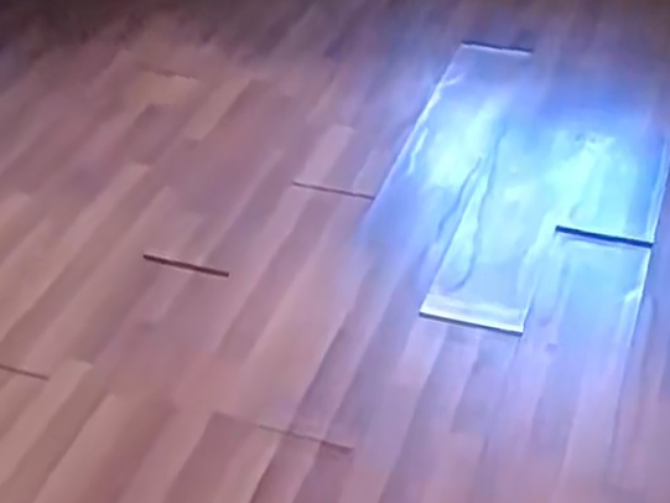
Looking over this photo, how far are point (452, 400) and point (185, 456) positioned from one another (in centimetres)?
44.4

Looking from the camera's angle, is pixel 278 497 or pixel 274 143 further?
pixel 274 143

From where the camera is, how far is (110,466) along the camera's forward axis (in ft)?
4.947

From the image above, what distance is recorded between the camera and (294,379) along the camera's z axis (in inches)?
80.36

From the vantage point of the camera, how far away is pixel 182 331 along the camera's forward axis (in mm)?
1970

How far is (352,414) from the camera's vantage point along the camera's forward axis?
5.307 ft

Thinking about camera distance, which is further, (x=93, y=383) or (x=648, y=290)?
(x=93, y=383)

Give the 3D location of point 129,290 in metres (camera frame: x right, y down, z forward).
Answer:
(-0.387, 0.072, 1.917)

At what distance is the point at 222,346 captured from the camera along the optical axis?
1.997 metres

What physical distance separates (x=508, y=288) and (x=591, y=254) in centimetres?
20.2

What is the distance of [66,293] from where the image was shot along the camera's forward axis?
75.57 inches

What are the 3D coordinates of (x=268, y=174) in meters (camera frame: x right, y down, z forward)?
(-0.133, -0.159, 1.984)

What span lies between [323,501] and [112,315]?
24.93 inches

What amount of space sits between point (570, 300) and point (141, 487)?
0.785m

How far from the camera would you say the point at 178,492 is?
5.041ft

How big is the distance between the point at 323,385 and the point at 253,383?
0.157 metres

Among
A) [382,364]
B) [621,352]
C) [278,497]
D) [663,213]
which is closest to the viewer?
[278,497]

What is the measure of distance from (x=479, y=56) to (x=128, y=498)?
130.8 cm

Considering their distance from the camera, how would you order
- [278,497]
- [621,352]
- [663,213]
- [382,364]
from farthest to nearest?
[382,364], [663,213], [621,352], [278,497]

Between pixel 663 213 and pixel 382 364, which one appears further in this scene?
pixel 382 364

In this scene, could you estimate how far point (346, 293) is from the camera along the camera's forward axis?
6.668ft

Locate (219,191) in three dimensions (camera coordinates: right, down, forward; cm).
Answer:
(-22.8, -12.4, 198.6)

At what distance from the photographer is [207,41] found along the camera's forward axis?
2399 millimetres
